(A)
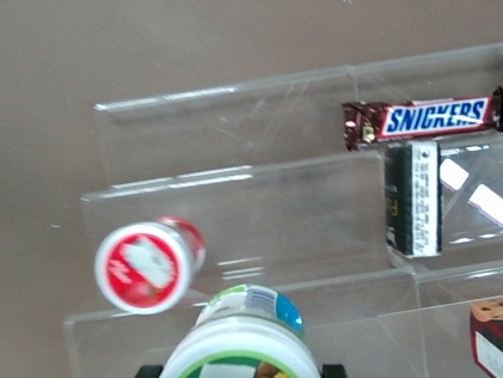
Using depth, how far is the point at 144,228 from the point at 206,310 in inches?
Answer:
3.7 inches.
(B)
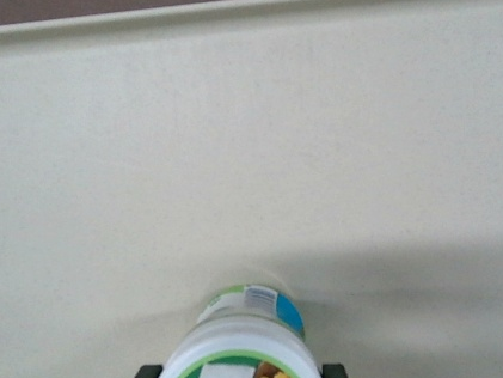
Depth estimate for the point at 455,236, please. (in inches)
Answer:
8.3 inches.
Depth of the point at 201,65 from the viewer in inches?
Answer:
8.7 inches.
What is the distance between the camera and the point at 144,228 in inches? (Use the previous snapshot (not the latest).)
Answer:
10.9 inches.
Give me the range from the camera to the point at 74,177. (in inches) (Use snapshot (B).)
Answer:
8.8 inches.
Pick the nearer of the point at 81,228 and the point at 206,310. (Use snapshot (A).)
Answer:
The point at 206,310.
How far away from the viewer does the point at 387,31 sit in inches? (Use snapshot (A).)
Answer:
17.2 inches.
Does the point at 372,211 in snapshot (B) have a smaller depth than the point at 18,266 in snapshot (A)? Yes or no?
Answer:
Yes.
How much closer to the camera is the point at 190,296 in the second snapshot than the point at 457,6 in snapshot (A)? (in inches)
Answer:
8.5 inches.
